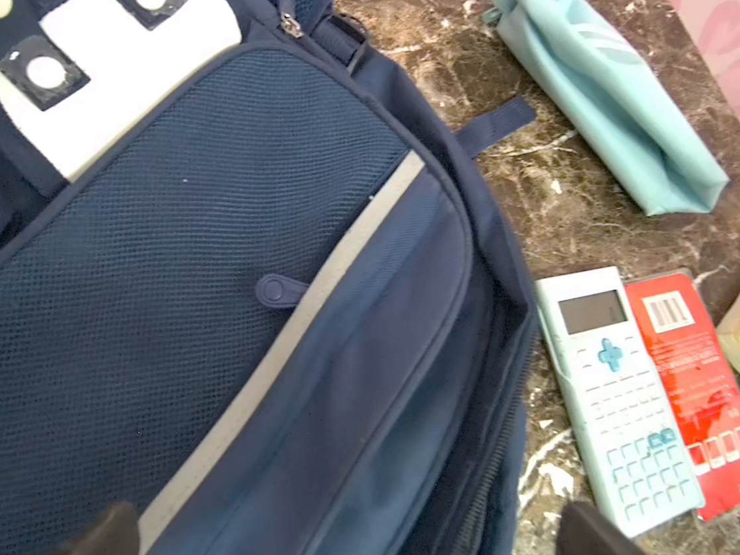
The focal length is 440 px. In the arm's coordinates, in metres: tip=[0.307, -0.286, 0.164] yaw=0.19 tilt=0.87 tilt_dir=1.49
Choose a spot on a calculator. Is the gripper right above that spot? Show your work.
Calculator: pixel (635, 456)
Spot straight below the gripper: (270, 495)
Gap right in the image: about 0.250 m
Gap up in the image: about 0.010 m
Image right, in the arm's axes = (cos(yaw), sin(yaw)) = (cos(0.19), sin(0.19)) = (0.982, 0.189)
Image up, in the arm's axes = (-sin(yaw), cos(yaw)) = (-0.189, 0.982)
Move = gap right * image right + gap up * image up = 0.250 * (0.982, 0.189) + 0.010 * (-0.189, 0.982) = (0.244, 0.057) m
Target = tip + move = (0.307, -0.286) + (0.244, 0.057) = (0.551, -0.229) m
Distance to move = sqrt(0.244^2 + 0.057^2) = 0.251 m
Lined up (within 0.02 m)? 0.251 >= 0.02, so no
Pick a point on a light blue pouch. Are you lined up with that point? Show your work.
Light blue pouch: pixel (578, 57)
Spot straight below the gripper: (270, 495)
Gap right in the image: about 0.230 m
Gap up in the image: about 0.285 m
Image right, in the arm's axes = (cos(yaw), sin(yaw)) = (cos(0.19), sin(0.19)) = (0.982, 0.189)
Image up, in the arm's axes = (-sin(yaw), cos(yaw)) = (-0.189, 0.982)
Move = gap right * image right + gap up * image up = 0.230 * (0.982, 0.189) + 0.285 * (-0.189, 0.982) = (0.172, 0.323) m
Target = tip + move = (0.307, -0.286) + (0.172, 0.323) = (0.479, 0.037) m
Distance to move = sqrt(0.172^2 + 0.323^2) = 0.366 m
Lined up (within 0.02 m)? 0.366 >= 0.02, so no
